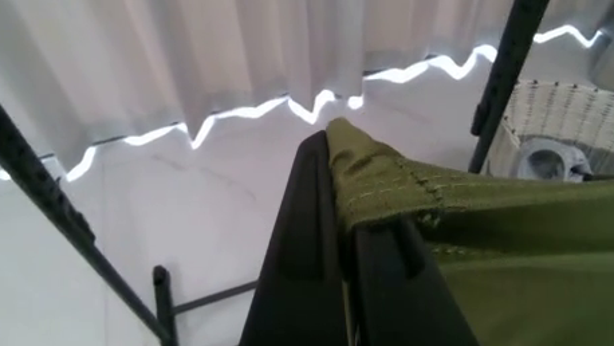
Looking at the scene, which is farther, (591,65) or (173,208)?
(591,65)

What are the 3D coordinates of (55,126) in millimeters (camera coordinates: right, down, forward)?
(-767, -142, 1288)

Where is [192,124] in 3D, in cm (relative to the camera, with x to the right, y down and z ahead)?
(-37.7, -16.3, 141.2)

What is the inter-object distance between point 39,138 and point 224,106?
1.916 feet

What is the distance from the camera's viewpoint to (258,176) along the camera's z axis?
1354 mm

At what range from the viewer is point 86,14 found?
3.649ft

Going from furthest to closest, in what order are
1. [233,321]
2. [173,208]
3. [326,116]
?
[326,116] > [173,208] > [233,321]

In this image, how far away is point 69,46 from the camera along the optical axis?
1.174m

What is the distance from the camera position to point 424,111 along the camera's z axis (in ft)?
4.942

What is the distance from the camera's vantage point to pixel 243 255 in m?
1.176

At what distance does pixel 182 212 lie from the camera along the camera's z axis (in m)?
1.276

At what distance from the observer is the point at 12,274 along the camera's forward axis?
116.6 cm

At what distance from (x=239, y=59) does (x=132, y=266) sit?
695mm

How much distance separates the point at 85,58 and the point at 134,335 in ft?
2.548

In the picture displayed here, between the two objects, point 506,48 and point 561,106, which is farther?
point 561,106

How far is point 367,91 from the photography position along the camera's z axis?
159.3 cm

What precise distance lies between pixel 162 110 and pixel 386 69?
0.820 meters

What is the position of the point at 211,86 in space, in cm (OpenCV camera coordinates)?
(-31.9, -29.0, 142.5)

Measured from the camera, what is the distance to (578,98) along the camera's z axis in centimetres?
90.0

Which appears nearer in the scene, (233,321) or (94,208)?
(233,321)

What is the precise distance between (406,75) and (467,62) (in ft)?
0.800

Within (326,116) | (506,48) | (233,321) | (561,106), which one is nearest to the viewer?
(506,48)

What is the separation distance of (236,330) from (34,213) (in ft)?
2.456
